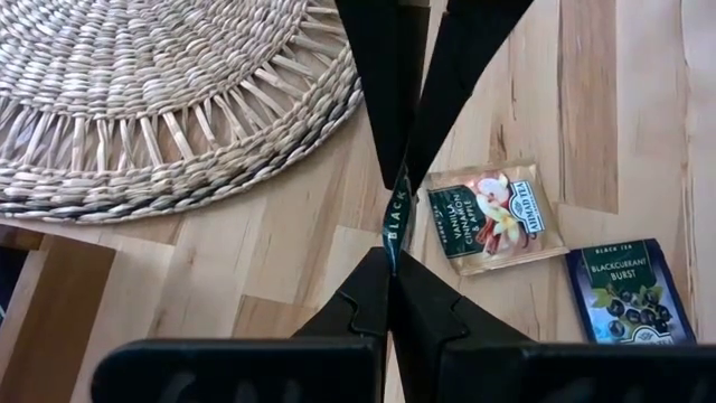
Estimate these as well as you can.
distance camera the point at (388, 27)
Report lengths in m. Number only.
0.083
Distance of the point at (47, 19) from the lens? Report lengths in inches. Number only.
9.3
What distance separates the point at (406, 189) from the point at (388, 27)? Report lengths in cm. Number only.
4.1
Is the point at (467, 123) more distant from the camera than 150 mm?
yes
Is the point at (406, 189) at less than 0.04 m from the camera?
no
